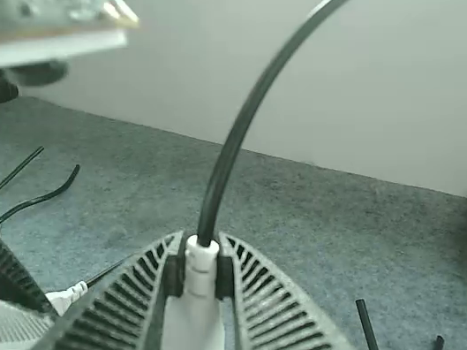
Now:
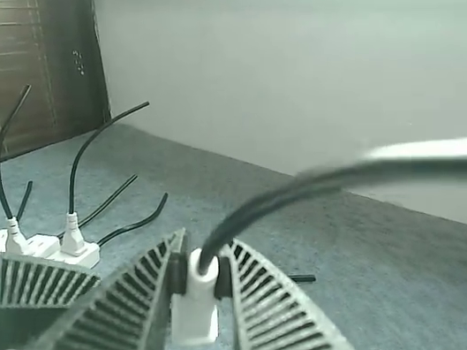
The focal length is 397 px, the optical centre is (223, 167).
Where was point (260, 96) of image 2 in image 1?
[176, 63]
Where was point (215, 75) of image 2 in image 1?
[129, 41]
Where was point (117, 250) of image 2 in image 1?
[22, 225]
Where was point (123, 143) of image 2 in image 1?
[29, 116]
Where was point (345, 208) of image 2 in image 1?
[260, 169]
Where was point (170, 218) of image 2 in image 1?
[82, 189]
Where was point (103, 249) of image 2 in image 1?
[5, 226]
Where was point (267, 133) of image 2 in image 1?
[185, 101]
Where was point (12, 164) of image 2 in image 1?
out of view
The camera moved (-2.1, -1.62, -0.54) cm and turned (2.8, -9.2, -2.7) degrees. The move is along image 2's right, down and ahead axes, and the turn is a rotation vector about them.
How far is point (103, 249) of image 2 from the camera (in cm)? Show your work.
Same point in image 1: (5, 226)
Lens distortion: small
With the camera's turn undone = (5, 226) rotated by (-2.8, 9.2, 2.7) degrees = (78, 233)
Disparity in x = 78 − 103 = -25 px
Pixels from centre = 78 − 223 = -145 px
Depth = (focal length × move right − pixels from centre × move ahead) / disparity = (397 × (-2.1) − (-145) × (-0.54)) / (-25) = (-833.7 − 78.3) / (-25) = -912 / (-25) = 36.5 cm
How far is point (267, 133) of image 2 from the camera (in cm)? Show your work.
Same point in image 1: (185, 101)
Lens distortion: small
With the camera's turn undone = (185, 101) rotated by (-2.8, 9.2, 2.7) degrees = (252, 121)
Disparity in x = 252 − 267 = -15 px
Pixels from centre = 252 − 223 = 29 px
Depth = (focal length × move right − pixels from centre × move ahead) / disparity = (397 × (-2.1) − 29 × (-0.54)) / (-15) = (-833.7 − (-15.66)) / (-15) = -818.04 / (-15) = 54.5 cm
